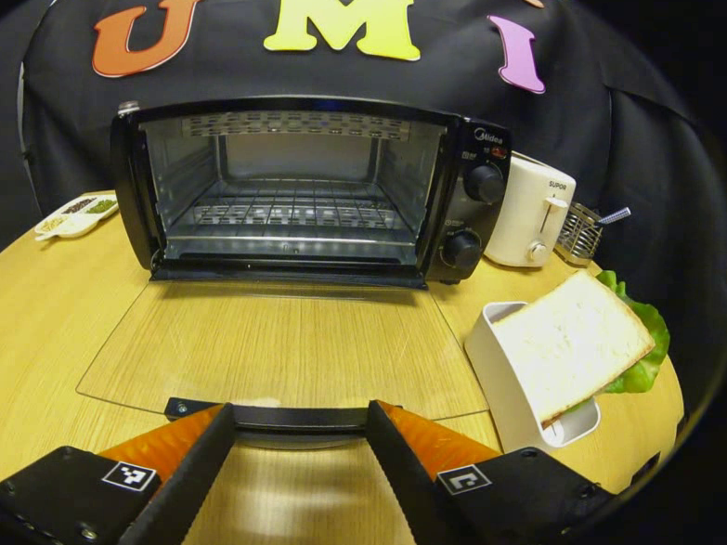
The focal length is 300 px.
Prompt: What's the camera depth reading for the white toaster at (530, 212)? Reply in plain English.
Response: Around 305 mm.

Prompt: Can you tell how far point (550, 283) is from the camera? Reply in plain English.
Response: About 352 mm.

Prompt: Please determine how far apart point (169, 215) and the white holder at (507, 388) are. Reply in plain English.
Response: About 317 mm, straight-line.

